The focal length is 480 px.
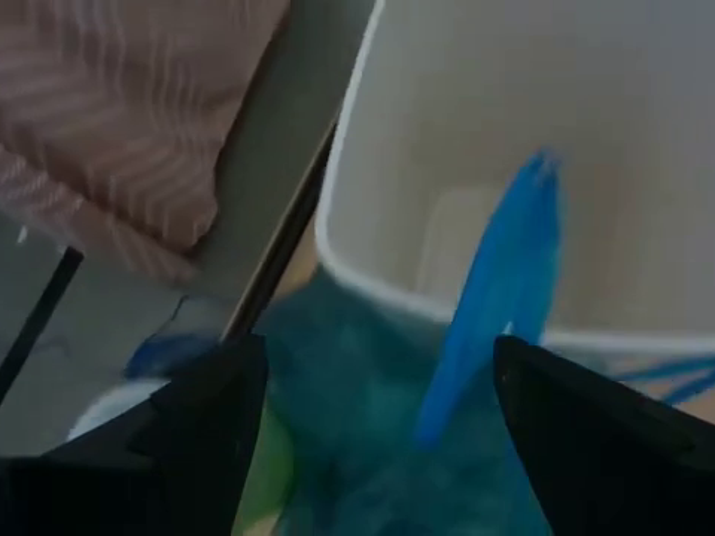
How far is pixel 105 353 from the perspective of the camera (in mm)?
1314

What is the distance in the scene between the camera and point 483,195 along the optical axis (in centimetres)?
48.5

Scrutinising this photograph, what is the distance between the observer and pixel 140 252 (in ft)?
3.651

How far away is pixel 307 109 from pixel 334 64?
0.561 ft

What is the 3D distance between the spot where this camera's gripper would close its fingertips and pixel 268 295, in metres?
0.418

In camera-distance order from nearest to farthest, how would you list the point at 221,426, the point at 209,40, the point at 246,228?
the point at 221,426, the point at 209,40, the point at 246,228

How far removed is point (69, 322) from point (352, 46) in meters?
1.176

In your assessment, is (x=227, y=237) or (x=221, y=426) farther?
(x=227, y=237)

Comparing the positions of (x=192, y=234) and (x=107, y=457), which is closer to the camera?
(x=107, y=457)

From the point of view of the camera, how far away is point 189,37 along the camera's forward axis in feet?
3.586

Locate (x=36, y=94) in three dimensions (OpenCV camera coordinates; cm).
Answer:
(-54.7, -29.5, 79.6)

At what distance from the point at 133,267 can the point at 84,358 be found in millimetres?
393

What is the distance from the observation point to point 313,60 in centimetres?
147.3

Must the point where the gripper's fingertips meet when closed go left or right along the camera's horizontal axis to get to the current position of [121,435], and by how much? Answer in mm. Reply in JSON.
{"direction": "left", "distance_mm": 37}

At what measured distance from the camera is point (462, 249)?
477mm

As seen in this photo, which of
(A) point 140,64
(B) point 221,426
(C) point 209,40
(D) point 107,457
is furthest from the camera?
(C) point 209,40

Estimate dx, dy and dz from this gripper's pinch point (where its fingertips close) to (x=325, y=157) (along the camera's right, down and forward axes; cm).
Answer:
(-4.4, -14.9, 45.1)

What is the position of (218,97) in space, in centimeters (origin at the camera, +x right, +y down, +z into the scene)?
(-37.4, -45.6, 127.7)

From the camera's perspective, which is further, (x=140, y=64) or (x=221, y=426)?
(x=140, y=64)

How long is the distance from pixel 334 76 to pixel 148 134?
61.4cm

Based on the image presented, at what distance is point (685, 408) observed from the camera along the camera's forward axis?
1.383 ft

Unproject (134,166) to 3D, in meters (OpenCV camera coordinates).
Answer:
(-0.478, -0.218, 1.014)

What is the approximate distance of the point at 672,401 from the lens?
424 millimetres

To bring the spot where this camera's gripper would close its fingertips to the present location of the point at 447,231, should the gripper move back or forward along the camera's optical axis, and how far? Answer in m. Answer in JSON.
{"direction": "forward", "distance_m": 0.375}

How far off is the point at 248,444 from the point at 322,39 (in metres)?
1.591

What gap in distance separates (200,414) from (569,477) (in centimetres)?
6.0

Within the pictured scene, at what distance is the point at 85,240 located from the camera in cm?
98.3
